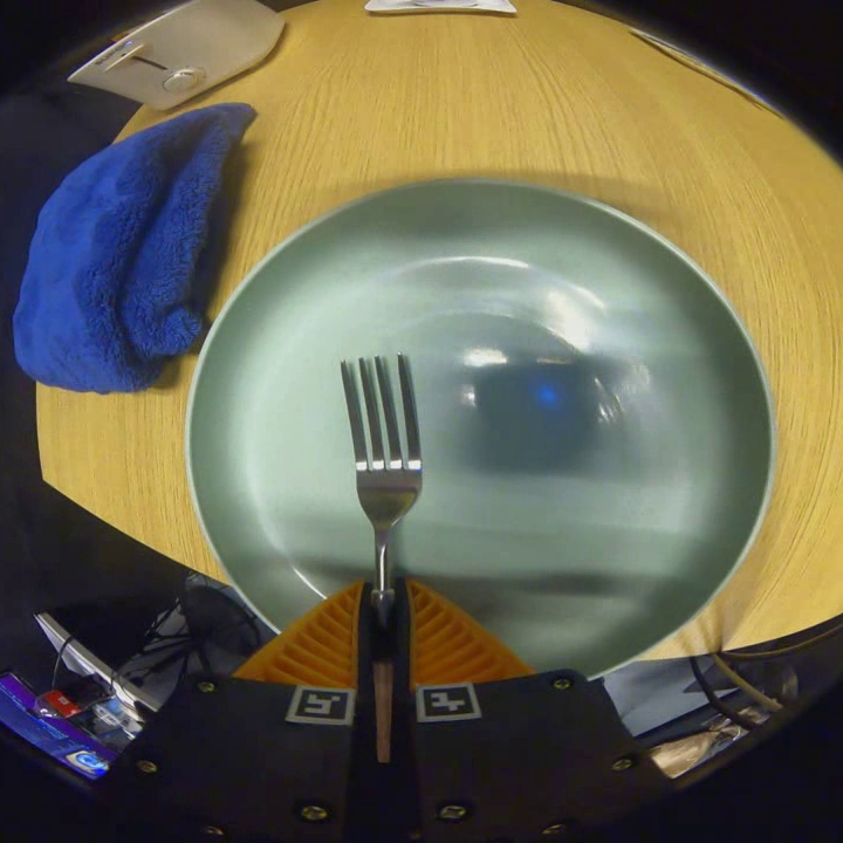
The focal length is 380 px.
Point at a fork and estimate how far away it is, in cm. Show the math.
Location: (385, 472)
Opposite edges: (358, 495), (420, 487)
Size in pixels = √((420 - 358)² + (495 - 487)²) = 63 px
Real size ≈ 2.2 cm
Depth = focal length × real size / size in pixels = 380 × 2.2 / 63 = 13.3 cm
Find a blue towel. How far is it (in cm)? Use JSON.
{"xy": [110, 312], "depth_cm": 11.2}
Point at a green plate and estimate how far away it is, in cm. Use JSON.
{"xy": [578, 528], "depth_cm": 12.0}
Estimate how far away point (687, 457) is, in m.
0.10
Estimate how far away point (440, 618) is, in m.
0.11
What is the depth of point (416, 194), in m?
0.10
